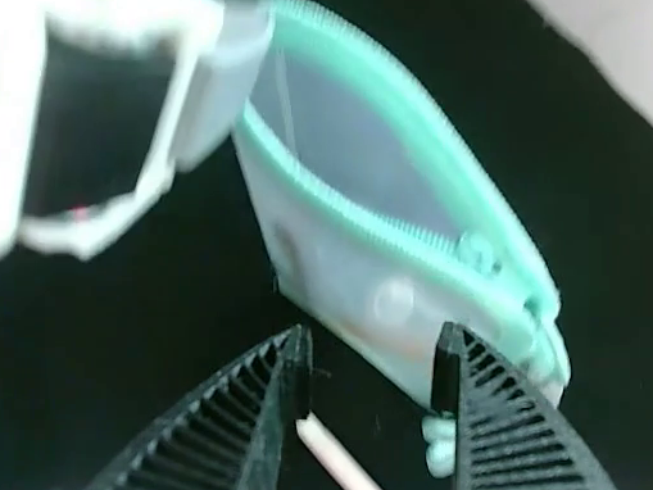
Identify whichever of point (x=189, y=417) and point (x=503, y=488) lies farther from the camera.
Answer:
Point (x=189, y=417)
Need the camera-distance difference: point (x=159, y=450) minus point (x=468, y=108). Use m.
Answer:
Roughly -0.359 metres
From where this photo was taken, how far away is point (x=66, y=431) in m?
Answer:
Roughly 0.312 metres
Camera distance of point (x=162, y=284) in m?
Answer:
Roughly 0.355 metres
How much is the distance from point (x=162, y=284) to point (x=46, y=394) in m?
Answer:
Roughly 0.084 metres
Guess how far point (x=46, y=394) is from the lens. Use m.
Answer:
Roughly 0.319 metres
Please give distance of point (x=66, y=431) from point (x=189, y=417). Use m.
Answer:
Roughly 0.247 metres
